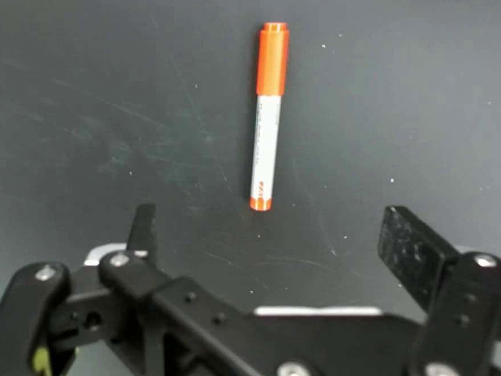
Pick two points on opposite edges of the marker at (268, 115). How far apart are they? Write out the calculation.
Actual span ~ 13.8 cm
Opposite edges: (261, 210), (275, 22)
Span in pixels = sqrt((275 - 261)**2 + (210 - 22)**2) = 189 px
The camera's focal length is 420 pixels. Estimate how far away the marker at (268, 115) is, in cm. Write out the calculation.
Depth = focal length * actual span / span in pixels = 420 * 13.8 / 189 = 30.7 cm
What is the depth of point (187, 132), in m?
0.33
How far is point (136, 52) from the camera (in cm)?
30.7
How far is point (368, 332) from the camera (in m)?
0.09
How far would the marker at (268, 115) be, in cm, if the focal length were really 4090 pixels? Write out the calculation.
Depth = focal length * actual span / span in pixels = 4090 * 13.8 / 189 = 298.6 cm
